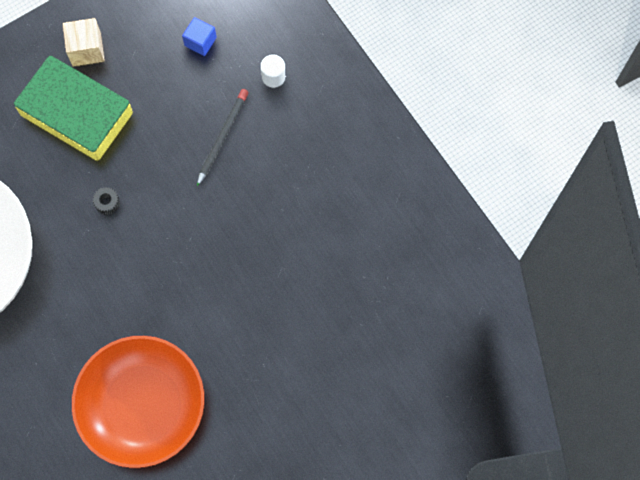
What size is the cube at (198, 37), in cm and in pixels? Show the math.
Actual size ≈ 3.5 cm
Opposite edges: (192, 49), (206, 23)
Apparent size = √((206 − 192)² + (49 − 23)²) = 30 px
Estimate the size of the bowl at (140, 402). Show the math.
Actual size ≈ 13.8 cm
Opposite edges: (72, 402), (203, 402)
Apparent size = 203 − 72 = 131 px
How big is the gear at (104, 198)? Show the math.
Actual size ≈ 3.2 cm
Opposite edges: (100, 188), (112, 213)
Apparent size = √((112 − 100)² + (213 − 188)²) = 28 px
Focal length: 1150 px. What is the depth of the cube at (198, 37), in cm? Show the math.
Depth = focal length × actual size / apparent size = 1150 × 3.5 / 30 = 134.2 cm
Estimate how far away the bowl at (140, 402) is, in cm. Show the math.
Depth = focal length × actual size / apparent size = 1150 × 13.8 / 131 = 121.1 cm
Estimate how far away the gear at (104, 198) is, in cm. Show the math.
Depth = focal length × actual size / apparent size = 1150 × 3.2 / 28 = 131.4 cm
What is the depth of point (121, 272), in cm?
128.7
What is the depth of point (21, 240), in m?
1.273
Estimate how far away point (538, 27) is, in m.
2.273
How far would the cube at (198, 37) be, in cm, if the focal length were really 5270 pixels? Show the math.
Depth = focal length × actual size / apparent size = 5270 × 3.5 / 30 = 614.8 cm
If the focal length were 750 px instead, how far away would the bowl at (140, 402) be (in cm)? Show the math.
Depth = focal length × actual size / apparent size = 750 × 13.8 / 131 = 79.0 cm
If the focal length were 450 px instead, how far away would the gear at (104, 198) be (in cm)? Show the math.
Depth = focal length × actual size / apparent size = 450 × 3.2 / 28 = 51.4 cm
